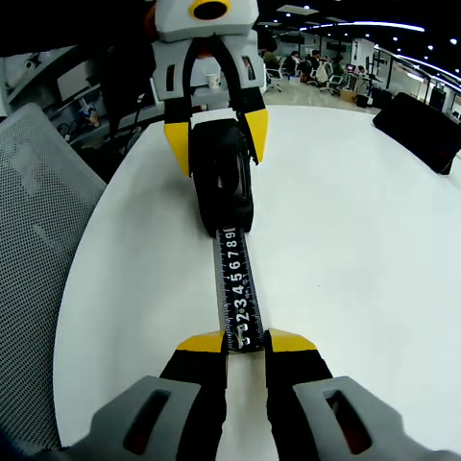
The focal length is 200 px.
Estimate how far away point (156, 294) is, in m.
0.15
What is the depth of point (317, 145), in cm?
28.7
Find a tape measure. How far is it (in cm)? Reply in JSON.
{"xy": [244, 330], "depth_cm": 12.0}
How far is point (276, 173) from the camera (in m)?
0.24
